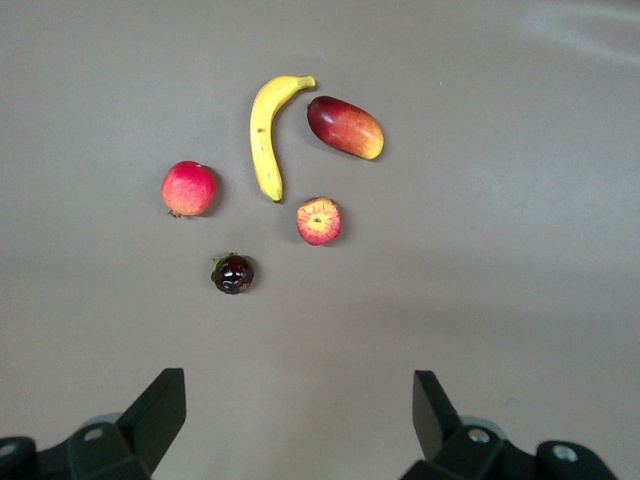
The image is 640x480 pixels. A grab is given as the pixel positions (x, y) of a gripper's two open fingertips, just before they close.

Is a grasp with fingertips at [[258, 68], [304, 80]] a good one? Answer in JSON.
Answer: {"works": false, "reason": "finger_hits_object"}

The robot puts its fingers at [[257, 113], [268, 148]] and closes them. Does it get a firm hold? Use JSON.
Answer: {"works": false, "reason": "too_narrow"}

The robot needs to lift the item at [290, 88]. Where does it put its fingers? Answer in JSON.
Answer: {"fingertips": [[246, 126], [280, 136]]}

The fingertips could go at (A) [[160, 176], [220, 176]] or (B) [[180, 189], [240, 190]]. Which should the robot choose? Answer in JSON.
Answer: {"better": "A", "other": "finger_hits_object"}

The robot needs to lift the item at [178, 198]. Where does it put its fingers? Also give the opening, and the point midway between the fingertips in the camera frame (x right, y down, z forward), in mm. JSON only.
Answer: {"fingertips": [[190, 157], [191, 218]], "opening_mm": 90, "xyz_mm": [-197, -84, 576]}

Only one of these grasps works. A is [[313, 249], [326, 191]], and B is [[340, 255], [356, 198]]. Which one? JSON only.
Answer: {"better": "A", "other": "slips"}

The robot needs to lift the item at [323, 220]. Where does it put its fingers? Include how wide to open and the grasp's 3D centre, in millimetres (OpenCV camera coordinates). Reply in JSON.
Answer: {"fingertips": [[290, 211], [347, 230]], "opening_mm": 88, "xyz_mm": [-6, -35, 580]}

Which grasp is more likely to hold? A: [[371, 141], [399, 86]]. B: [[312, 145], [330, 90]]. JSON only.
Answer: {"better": "B", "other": "finger_hits_object"}

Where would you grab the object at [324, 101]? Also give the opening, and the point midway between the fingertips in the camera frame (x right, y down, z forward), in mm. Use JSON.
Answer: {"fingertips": [[334, 155], [355, 100]], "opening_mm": 85, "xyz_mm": [32, -171, 569]}

